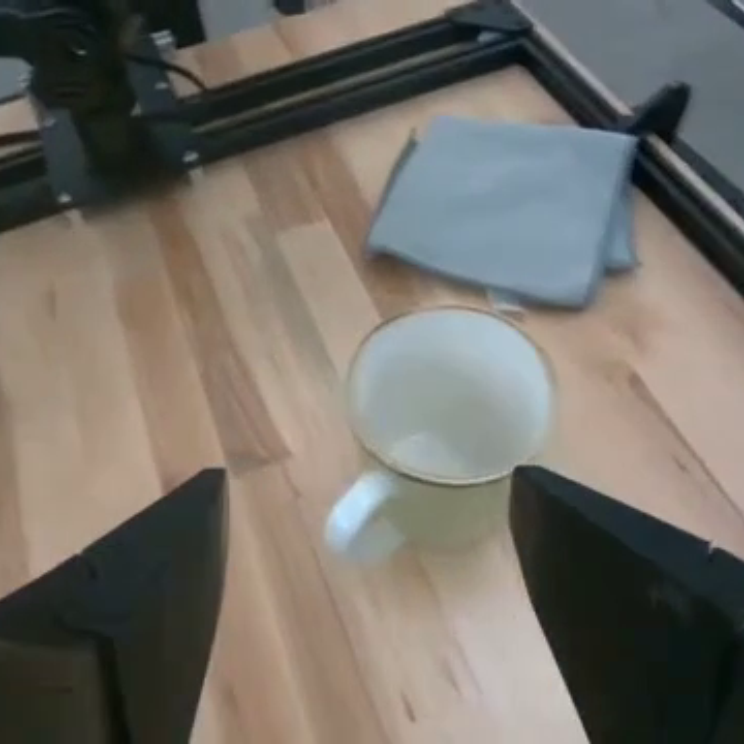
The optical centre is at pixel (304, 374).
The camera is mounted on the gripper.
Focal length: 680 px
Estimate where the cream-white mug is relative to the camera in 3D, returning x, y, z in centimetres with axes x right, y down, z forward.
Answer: (5.6, -0.6, 34.0)
